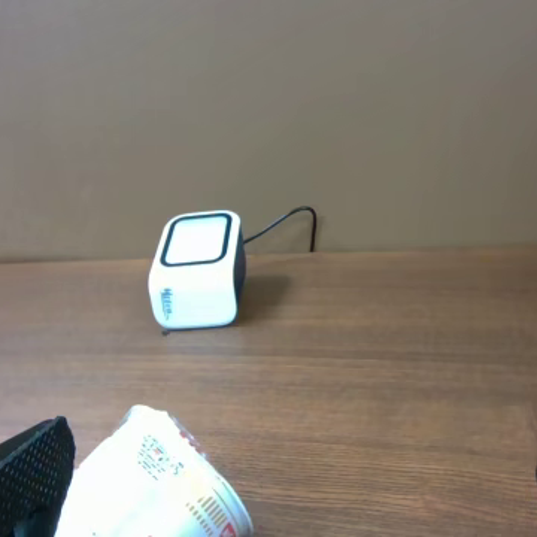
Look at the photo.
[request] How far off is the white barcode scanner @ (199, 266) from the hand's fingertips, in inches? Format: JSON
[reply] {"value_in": 16.2}
